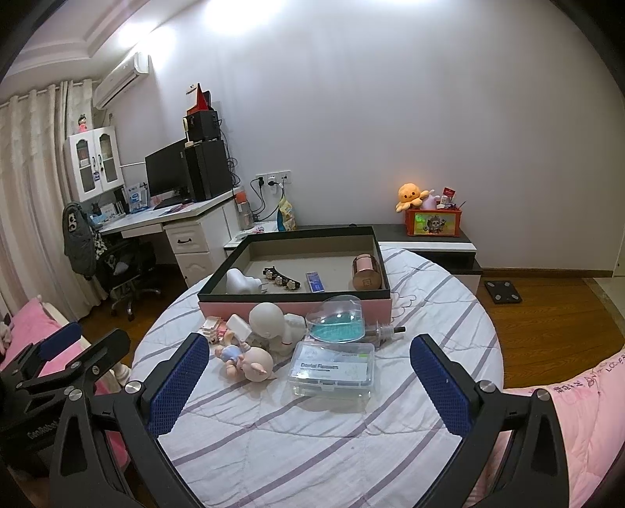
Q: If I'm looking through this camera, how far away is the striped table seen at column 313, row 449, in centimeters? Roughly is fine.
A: Close to 17 cm.
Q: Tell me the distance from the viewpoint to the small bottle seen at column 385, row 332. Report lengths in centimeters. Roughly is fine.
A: Its depth is about 28 cm.
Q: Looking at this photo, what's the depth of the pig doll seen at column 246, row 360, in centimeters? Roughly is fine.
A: It's 24 cm away.
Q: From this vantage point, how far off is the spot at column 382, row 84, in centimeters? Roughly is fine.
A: I'd estimate 107 cm.
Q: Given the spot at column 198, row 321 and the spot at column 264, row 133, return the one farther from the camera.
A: The spot at column 264, row 133 is further away.
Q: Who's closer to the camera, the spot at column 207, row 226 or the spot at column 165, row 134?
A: It's the spot at column 207, row 226.
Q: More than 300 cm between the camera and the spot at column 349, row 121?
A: no
